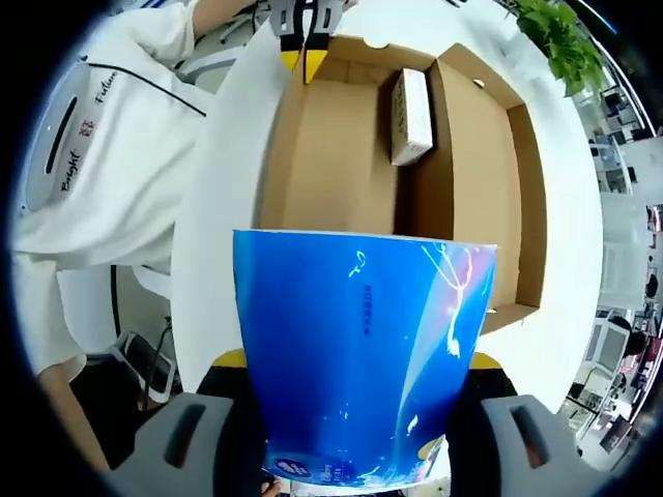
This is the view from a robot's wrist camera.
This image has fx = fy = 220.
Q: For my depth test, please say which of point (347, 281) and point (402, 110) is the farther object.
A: point (402, 110)
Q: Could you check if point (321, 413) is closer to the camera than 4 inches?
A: yes
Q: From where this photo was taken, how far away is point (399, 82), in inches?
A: 8.1 inches
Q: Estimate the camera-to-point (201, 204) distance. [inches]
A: 8.6 inches
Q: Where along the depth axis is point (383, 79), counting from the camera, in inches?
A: 8.8 inches
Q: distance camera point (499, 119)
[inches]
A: 8.1 inches
